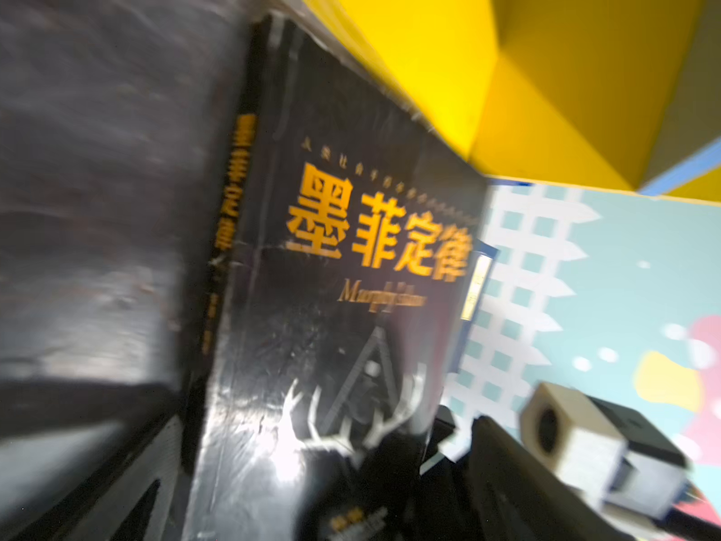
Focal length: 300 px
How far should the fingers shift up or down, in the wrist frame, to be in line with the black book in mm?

up 55 mm

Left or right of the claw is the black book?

right

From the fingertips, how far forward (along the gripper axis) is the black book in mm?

44 mm

